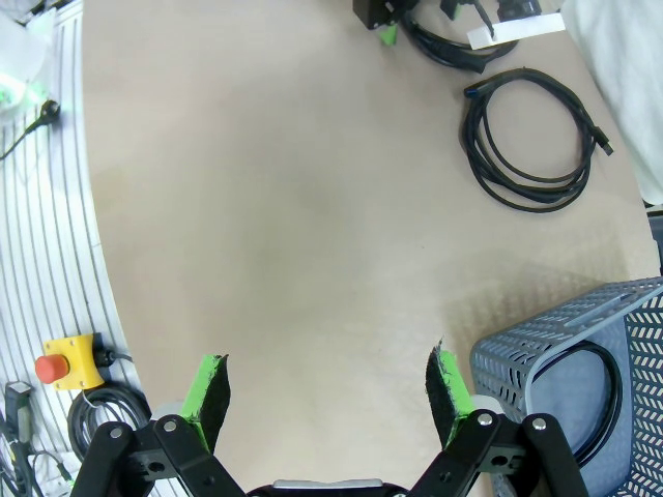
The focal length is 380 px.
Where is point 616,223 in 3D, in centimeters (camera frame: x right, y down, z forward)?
(32.5, -3.8, 33.7)

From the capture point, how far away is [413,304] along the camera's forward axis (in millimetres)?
328

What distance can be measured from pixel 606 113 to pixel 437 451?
0.43 meters

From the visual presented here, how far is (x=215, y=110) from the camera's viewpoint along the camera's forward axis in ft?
1.10

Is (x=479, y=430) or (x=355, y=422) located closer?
(x=479, y=430)

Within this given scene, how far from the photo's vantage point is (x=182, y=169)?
0.33m

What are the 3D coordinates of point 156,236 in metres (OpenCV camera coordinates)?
(-0.165, -0.019, 0.327)

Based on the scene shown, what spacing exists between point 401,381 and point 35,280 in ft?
1.82

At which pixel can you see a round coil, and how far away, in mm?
(529, 140), 340 mm

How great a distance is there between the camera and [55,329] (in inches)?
17.96

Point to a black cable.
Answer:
(609,400)

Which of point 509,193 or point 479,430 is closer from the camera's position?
point 479,430

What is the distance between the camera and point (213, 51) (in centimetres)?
33.9

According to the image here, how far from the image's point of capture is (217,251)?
1.073ft

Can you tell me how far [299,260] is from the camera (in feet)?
1.07

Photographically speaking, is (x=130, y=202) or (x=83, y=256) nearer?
(x=130, y=202)

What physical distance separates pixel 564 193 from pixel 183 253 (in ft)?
1.24

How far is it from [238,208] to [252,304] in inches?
3.45

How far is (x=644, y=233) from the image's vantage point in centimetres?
33.7
